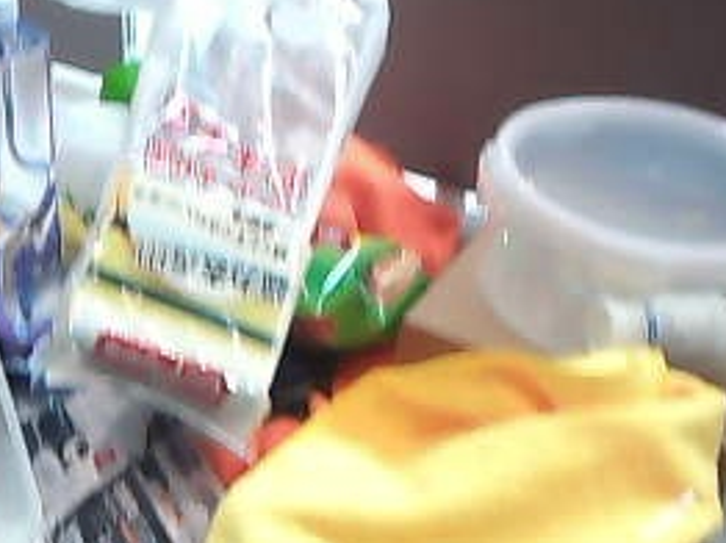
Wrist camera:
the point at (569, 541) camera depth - 550 mm
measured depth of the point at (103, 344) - 595 mm
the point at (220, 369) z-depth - 608 mm
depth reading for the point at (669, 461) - 562 mm
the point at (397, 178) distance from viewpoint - 830 mm
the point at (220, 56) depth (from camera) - 679 mm
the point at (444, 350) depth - 657 mm
